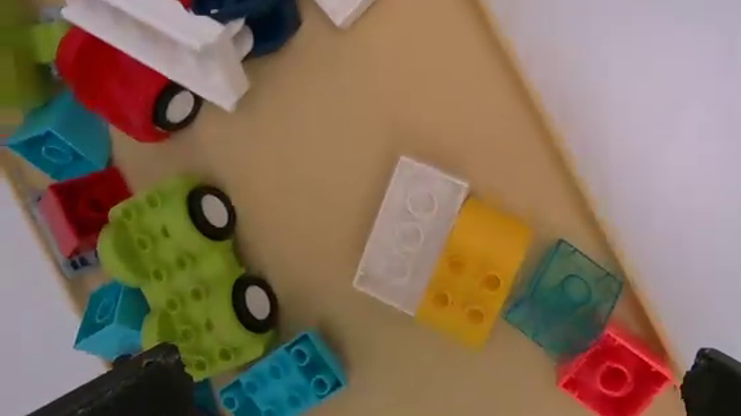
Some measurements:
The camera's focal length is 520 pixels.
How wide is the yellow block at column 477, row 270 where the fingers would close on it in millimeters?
That'd be about 32mm.
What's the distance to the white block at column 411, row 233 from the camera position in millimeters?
Maybe 225mm.
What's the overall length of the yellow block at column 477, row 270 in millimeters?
Maybe 57mm.
